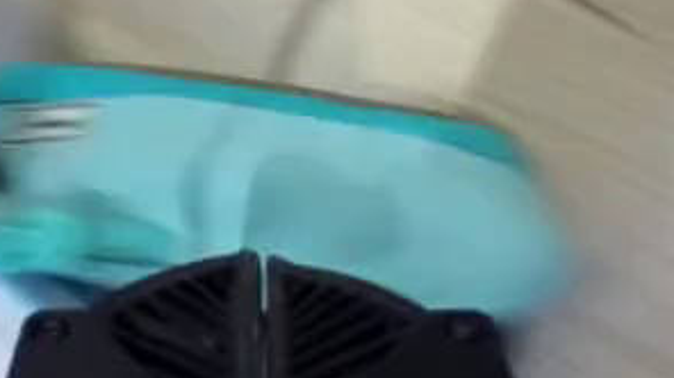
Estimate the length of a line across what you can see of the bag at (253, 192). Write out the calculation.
Real size ≈ 17.2 cm
Edge pixels: (12, 182), (549, 205)
Size in the image = √((549 − 12)² + (205 − 182)²) = 537 px
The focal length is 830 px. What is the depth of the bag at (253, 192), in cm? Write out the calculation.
Depth = focal length × real size / size in the image = 830 × 17.2 / 537 = 26.6 cm
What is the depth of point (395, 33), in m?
0.300
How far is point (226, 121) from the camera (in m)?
0.285
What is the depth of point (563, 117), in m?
0.293
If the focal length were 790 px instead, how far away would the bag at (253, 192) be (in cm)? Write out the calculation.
Depth = focal length × real size / size in the image = 790 × 17.2 / 537 = 25.3 cm
